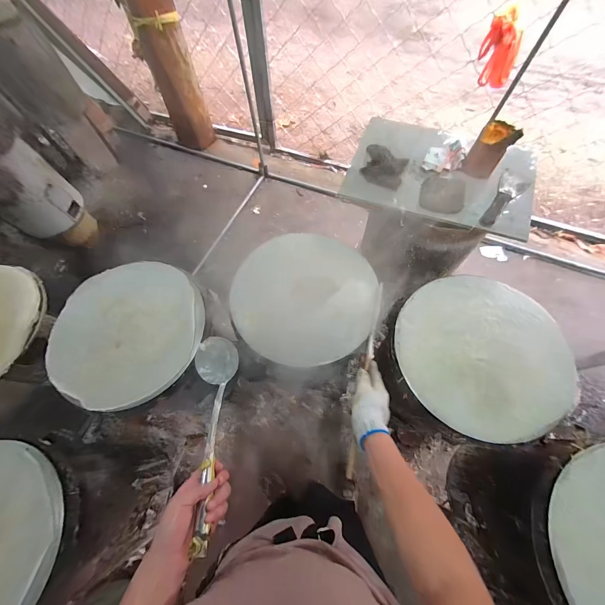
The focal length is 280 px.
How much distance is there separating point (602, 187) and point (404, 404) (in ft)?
7.14

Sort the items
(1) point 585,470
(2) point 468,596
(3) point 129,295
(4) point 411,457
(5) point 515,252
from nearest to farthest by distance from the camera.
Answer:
(2) point 468,596 → (1) point 585,470 → (3) point 129,295 → (4) point 411,457 → (5) point 515,252

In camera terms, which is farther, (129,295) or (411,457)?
(411,457)

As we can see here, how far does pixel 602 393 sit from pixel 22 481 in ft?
7.40

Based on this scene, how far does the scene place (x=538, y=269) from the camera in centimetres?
171.0

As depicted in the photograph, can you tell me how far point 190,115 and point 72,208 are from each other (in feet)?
3.60

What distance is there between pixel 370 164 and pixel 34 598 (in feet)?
3.94

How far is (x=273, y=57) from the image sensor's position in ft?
6.63

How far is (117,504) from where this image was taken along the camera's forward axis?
0.73 m

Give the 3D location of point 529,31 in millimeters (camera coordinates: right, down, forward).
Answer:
(1048, -1252, 1275)

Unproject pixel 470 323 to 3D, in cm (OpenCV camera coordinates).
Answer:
(41.1, 5.1, 67.4)

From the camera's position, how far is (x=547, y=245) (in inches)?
67.93

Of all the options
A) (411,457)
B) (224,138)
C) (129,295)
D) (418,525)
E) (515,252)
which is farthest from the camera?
(224,138)

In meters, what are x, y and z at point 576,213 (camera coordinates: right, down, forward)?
(1.928, -0.624, 1.941)

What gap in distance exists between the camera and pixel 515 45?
1.31 m

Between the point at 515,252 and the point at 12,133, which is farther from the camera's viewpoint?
the point at 515,252

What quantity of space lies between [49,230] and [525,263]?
2935mm

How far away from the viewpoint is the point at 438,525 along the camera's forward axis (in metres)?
0.36

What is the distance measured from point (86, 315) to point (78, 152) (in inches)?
82.15

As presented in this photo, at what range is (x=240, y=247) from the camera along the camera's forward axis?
6.410 ft

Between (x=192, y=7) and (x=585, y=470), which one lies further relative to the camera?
(x=192, y=7)

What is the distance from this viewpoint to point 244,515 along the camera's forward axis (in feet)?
4.16

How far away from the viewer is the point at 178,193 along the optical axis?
214.1 centimetres
